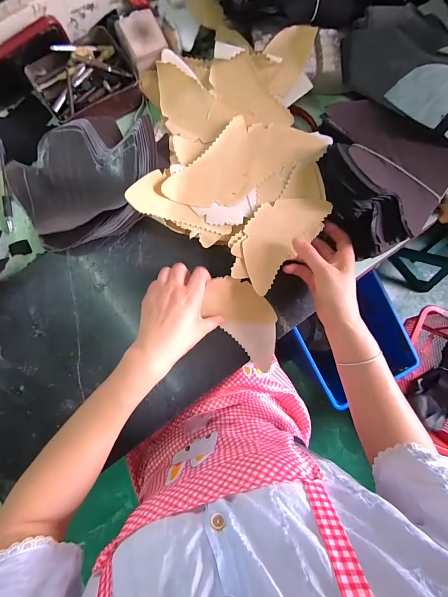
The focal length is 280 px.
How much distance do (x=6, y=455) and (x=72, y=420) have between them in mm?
194

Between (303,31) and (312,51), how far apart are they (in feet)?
0.092

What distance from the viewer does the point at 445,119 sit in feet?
1.162

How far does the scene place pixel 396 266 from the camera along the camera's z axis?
1290 millimetres

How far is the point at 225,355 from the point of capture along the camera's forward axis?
421mm

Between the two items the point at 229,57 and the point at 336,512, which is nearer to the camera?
the point at 336,512

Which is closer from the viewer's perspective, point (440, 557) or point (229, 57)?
point (440, 557)

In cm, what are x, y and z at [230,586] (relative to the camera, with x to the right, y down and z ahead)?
(0.4, 19.3, 19.0)

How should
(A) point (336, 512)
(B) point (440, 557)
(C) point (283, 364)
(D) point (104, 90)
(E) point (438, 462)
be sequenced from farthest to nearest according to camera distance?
(C) point (283, 364)
(D) point (104, 90)
(E) point (438, 462)
(A) point (336, 512)
(B) point (440, 557)

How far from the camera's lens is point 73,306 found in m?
0.402

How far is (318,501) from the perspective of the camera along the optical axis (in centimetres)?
23.1

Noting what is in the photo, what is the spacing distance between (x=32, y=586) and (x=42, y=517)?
0.057 m

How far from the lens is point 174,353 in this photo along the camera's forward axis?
1.064 ft

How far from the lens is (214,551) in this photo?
8.23 inches

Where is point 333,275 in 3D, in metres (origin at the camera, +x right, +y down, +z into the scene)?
(0.132, -0.027, 0.342)

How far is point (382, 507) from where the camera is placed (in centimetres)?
22.3

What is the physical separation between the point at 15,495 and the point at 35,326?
20.3 cm

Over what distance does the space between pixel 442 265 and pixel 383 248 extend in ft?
3.181

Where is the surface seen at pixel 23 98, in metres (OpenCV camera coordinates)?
(-0.300, -0.300, 0.425)

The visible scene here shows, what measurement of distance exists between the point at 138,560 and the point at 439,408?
3.470 ft

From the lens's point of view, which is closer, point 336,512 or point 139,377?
point 336,512

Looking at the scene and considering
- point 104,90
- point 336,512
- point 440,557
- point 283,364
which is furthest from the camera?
point 283,364

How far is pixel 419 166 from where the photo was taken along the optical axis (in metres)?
0.388
